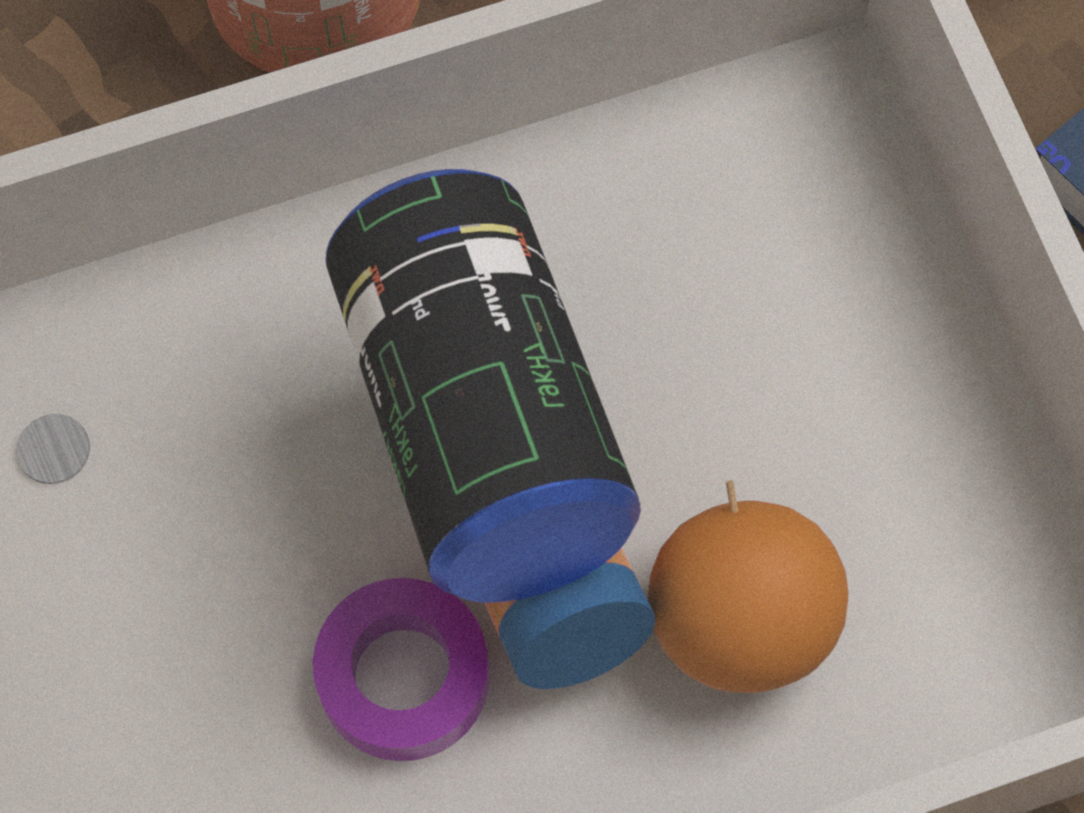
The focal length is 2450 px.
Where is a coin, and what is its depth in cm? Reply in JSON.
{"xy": [52, 449], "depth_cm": 84.0}
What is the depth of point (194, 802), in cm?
79.8
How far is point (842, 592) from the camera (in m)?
0.774
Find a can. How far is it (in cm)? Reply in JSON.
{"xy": [480, 387], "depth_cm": 71.6}
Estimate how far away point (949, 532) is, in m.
0.828
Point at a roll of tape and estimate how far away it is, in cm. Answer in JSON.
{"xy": [380, 619], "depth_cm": 80.0}
